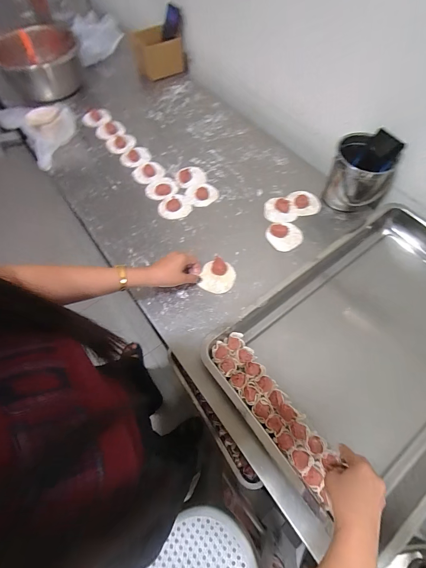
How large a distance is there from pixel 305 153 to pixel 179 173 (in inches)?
15.98

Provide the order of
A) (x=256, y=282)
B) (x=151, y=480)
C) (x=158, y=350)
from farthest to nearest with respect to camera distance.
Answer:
(x=158, y=350)
(x=151, y=480)
(x=256, y=282)

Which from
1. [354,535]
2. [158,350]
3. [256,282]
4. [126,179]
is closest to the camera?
[354,535]

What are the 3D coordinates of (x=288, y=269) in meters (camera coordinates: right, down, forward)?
(0.169, -0.034, 0.632)

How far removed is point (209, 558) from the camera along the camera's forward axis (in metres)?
0.669

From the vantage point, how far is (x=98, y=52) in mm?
1085

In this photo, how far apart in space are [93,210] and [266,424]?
2.091 feet

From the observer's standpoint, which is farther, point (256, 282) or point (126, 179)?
point (126, 179)

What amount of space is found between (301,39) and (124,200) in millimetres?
893

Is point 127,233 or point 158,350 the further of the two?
point 158,350

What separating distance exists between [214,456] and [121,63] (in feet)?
5.076

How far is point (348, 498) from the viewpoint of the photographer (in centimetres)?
33.6

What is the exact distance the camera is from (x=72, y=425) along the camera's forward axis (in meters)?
0.202

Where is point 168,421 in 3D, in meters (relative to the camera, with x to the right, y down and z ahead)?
(-0.183, 0.566, 1.160)

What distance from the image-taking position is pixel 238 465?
0.656 m

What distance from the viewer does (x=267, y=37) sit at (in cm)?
107.7

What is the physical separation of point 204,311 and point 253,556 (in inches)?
23.99

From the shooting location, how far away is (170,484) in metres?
1.044

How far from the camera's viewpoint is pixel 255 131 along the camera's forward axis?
871mm

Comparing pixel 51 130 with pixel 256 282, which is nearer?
pixel 256 282

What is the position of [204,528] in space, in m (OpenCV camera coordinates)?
(-0.021, 0.601, 0.690)

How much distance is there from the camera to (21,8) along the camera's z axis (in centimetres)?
121.0

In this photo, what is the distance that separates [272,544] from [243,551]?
421mm
